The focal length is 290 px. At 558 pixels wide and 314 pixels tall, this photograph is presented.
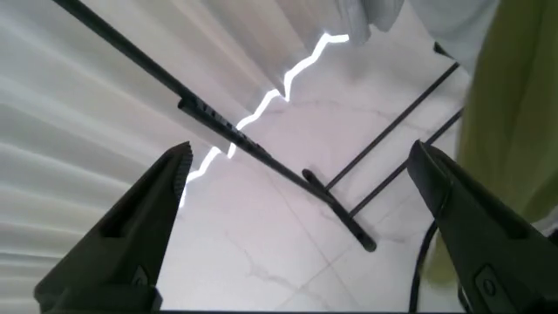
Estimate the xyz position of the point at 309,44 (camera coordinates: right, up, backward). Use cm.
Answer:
(15.6, 54.5, -133.8)

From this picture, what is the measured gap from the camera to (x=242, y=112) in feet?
4.624

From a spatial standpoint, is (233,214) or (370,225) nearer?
(370,225)

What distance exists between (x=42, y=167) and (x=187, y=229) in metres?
0.642

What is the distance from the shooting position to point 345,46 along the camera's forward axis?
52.16 inches

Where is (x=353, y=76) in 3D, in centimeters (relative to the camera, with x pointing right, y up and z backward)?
(33.9, 36.8, -124.8)

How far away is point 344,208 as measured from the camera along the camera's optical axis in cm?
103.6

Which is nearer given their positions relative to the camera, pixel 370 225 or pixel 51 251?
pixel 370 225

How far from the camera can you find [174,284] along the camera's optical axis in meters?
1.286

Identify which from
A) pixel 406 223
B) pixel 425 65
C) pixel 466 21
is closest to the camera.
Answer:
pixel 466 21

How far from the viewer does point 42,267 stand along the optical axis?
128.3 centimetres

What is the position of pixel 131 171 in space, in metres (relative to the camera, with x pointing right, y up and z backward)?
(-0.659, -0.056, -1.260)

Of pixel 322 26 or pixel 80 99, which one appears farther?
pixel 322 26

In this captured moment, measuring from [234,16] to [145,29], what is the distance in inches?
13.06

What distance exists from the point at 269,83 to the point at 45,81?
0.846m

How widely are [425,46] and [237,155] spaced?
953 mm

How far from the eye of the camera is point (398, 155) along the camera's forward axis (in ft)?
3.344

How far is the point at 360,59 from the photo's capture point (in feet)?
4.141

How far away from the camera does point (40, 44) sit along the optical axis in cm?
81.7

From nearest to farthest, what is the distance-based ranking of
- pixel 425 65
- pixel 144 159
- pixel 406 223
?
pixel 406 223, pixel 425 65, pixel 144 159

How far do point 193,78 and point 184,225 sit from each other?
2.347ft

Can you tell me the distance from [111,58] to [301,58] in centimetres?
81.5

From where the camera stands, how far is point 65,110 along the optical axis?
965 millimetres
